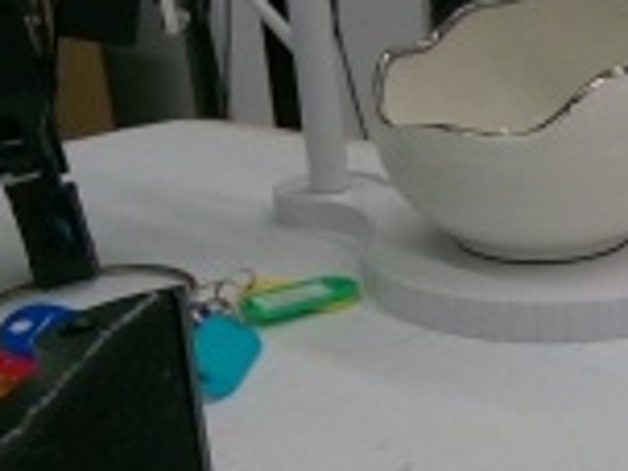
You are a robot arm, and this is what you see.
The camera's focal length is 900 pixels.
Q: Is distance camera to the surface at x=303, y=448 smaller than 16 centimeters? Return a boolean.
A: false
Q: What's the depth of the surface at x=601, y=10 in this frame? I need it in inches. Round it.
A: about 14 inches
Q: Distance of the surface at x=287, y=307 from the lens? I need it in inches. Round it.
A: about 14 inches
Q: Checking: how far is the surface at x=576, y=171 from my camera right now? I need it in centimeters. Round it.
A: about 30 centimeters
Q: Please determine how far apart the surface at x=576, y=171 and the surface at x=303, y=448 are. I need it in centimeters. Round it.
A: about 13 centimeters
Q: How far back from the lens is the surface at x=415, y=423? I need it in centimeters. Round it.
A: about 26 centimeters
